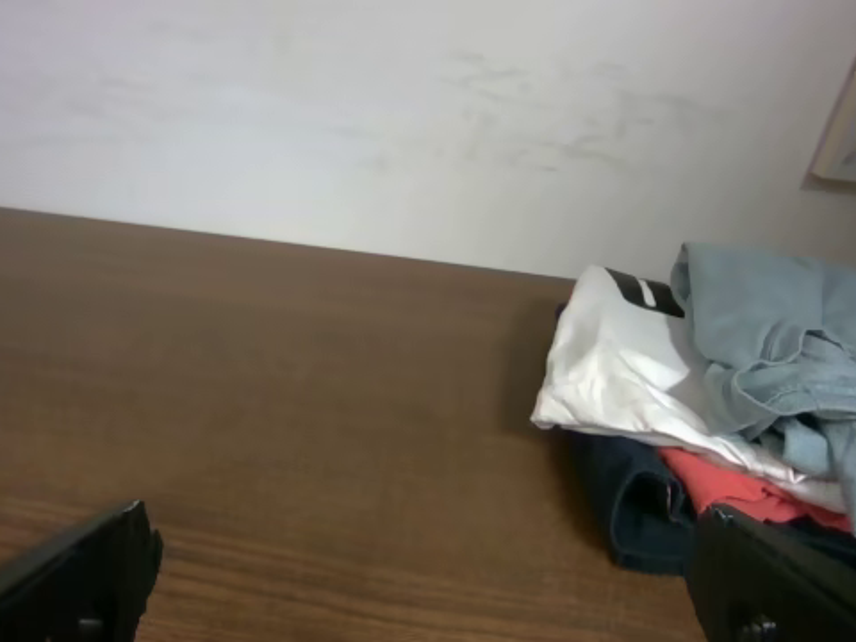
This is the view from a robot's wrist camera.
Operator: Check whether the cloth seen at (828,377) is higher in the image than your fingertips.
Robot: yes
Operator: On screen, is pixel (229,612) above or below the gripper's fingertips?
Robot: below
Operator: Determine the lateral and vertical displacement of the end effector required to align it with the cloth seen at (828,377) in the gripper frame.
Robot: right by 20.4 cm / down by 7.5 cm
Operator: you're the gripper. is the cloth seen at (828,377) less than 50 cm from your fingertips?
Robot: yes
